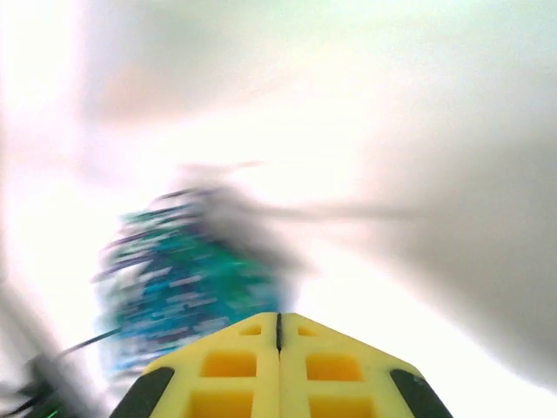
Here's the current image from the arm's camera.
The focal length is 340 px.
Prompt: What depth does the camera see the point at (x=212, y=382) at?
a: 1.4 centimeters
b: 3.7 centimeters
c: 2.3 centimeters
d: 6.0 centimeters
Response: d

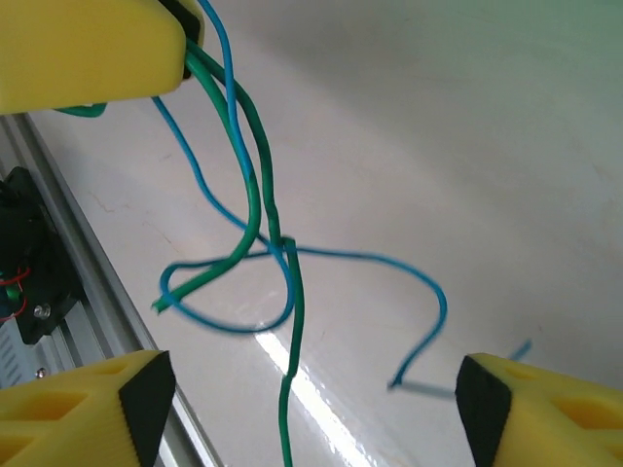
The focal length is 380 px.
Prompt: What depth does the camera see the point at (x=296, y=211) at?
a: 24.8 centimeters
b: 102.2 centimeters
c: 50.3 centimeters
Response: a

